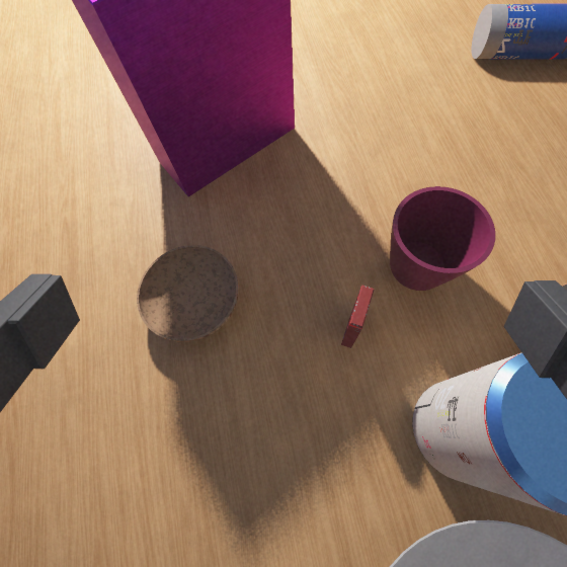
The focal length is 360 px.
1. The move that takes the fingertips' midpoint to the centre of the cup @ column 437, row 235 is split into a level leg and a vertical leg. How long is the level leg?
142mm.
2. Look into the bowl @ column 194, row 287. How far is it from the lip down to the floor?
17mm.
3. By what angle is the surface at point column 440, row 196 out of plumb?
8 degrees.
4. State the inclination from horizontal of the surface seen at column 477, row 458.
90 degrees.
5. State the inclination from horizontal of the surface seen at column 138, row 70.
90 degrees.
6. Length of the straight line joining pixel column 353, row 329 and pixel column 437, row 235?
123mm.
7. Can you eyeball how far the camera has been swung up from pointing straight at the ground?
22 degrees.
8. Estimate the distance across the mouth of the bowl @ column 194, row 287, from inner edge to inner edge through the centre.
78mm.
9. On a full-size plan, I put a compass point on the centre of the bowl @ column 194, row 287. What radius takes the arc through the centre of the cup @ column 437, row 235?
190mm.
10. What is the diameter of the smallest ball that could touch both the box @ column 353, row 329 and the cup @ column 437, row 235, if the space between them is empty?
33mm.
